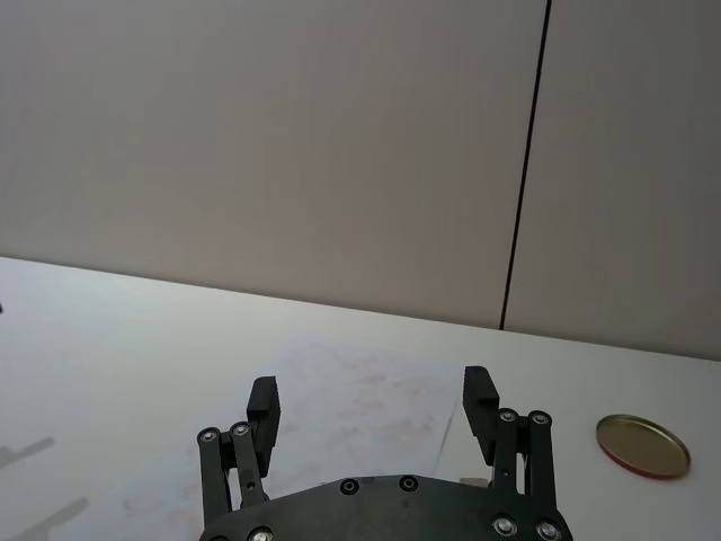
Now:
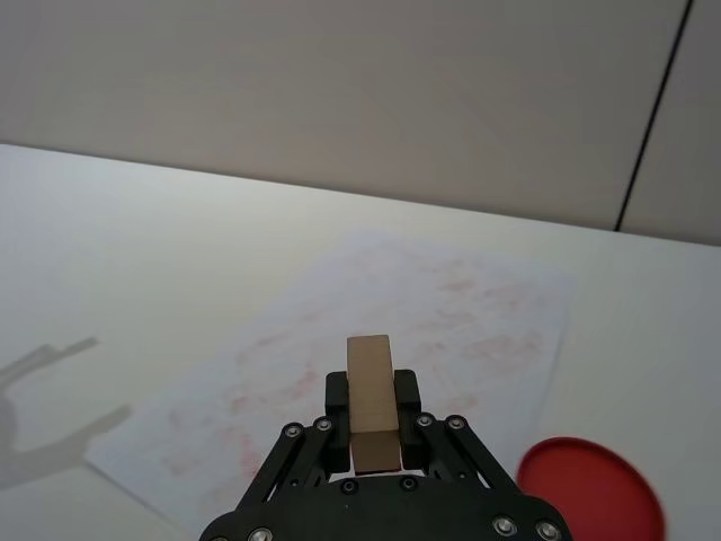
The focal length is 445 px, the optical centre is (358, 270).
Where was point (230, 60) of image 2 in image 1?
[184, 189]
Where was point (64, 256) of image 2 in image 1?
[19, 361]
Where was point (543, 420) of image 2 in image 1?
hidden
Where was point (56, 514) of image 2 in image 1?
out of view
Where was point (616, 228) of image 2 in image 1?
[501, 327]
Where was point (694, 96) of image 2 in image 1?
[537, 231]
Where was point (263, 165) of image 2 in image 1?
[209, 274]
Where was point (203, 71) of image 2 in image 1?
[160, 196]
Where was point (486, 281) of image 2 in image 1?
[395, 374]
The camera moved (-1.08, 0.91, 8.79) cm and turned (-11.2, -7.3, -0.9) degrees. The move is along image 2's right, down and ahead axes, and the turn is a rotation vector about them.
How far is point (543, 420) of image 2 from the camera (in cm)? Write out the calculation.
In image 1: hidden, so can't triangulate
Depth by eye ≈ 25.3 cm
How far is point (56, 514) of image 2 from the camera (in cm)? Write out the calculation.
In image 1: out of view, so can't triangulate
Depth by eye ≈ 21.8 cm
